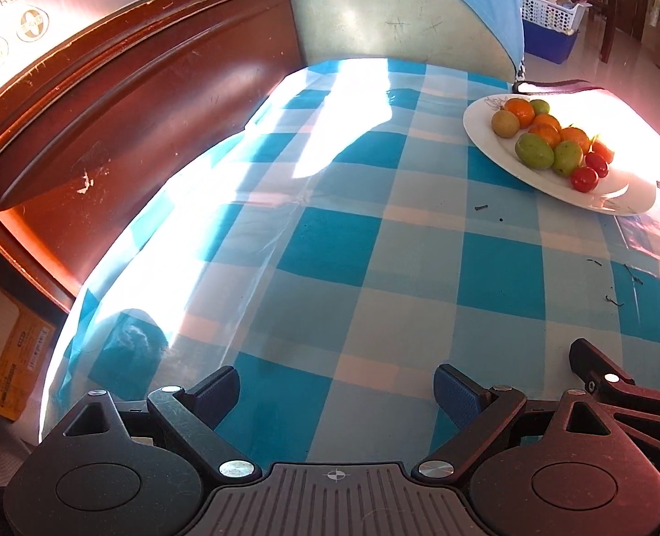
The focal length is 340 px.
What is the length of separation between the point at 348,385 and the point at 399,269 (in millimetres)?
77

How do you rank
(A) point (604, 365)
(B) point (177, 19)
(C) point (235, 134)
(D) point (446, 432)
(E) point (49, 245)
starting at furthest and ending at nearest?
(C) point (235, 134) → (B) point (177, 19) → (E) point (49, 245) → (D) point (446, 432) → (A) point (604, 365)

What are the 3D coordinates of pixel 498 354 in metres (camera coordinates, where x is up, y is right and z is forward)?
(-0.046, 0.090, 0.162)

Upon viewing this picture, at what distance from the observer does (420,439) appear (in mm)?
144

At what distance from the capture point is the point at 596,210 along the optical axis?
190mm

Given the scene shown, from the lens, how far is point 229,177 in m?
0.293

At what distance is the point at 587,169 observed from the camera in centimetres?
20.7

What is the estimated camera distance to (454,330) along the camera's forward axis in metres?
0.175

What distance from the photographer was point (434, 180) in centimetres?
24.8

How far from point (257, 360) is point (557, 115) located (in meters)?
0.384

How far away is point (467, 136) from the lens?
28.5cm

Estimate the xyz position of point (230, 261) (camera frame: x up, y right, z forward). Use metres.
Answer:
(0.005, -0.069, 0.230)

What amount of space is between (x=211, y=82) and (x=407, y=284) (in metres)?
0.272

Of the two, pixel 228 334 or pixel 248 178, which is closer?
pixel 228 334

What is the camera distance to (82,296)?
20.2 cm

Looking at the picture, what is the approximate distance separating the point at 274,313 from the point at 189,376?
6.4 cm

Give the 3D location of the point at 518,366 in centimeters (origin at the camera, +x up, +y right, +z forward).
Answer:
(-5.1, 10.0, 15.5)

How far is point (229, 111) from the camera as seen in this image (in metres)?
0.330

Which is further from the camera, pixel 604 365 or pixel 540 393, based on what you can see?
pixel 540 393

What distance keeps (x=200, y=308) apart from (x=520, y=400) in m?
0.190

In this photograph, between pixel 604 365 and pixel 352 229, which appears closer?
pixel 604 365

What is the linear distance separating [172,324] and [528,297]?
0.225 meters

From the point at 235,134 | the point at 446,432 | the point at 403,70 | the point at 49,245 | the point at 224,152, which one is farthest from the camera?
the point at 403,70
